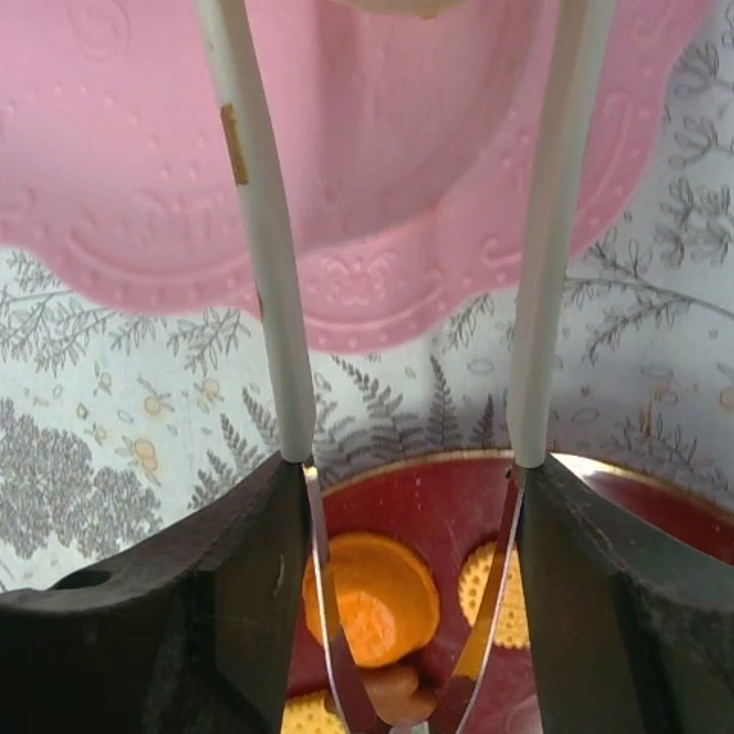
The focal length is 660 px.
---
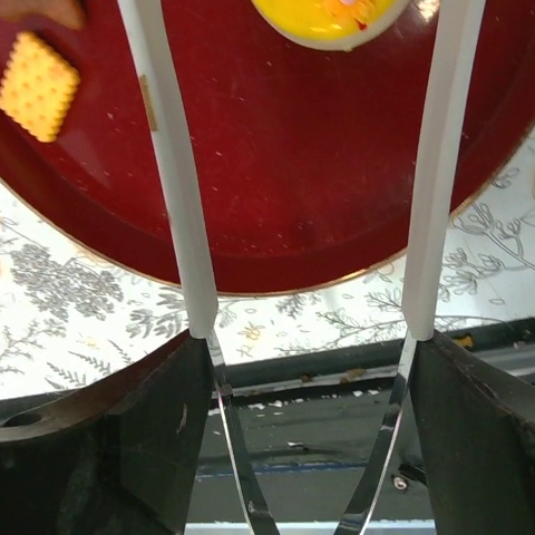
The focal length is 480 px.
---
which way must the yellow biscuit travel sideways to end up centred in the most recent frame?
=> Right
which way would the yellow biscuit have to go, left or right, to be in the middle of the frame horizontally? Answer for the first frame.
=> Left
